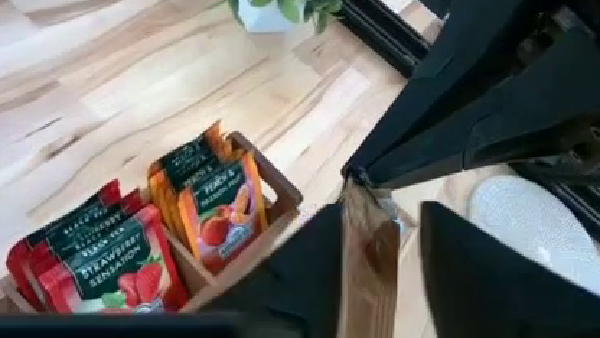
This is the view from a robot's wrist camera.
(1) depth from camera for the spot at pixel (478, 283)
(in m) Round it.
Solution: 0.07 metres
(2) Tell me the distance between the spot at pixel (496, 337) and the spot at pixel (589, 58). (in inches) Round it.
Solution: 3 inches
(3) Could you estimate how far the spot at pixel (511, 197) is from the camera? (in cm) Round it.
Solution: 52 centimetres
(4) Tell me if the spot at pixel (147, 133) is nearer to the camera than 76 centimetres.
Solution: yes
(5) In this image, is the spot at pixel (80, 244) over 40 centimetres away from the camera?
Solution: no
